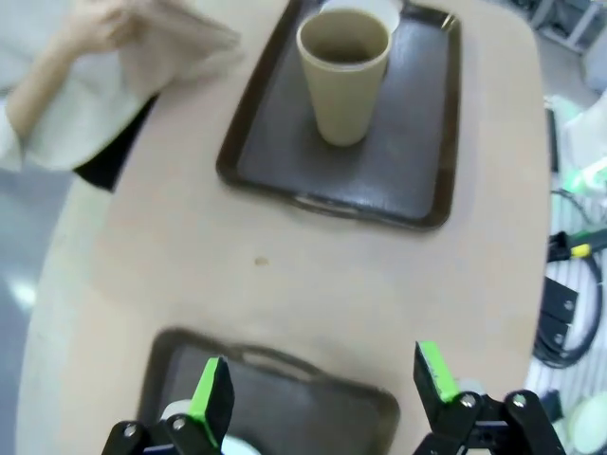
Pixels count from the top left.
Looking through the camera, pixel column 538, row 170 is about 0.40 m away.
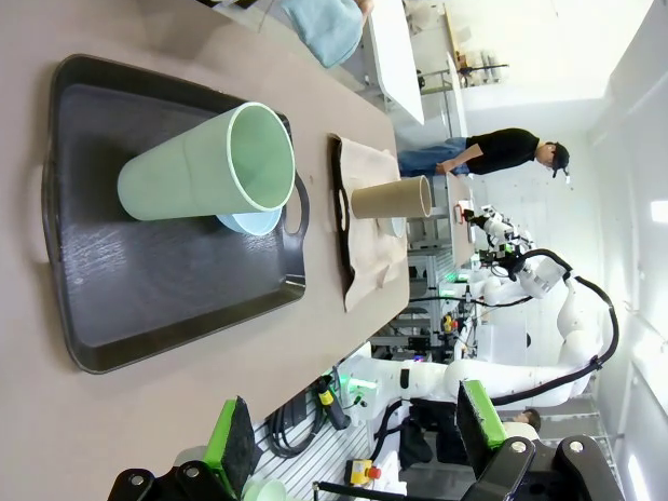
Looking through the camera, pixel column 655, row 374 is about 2.48 m away.
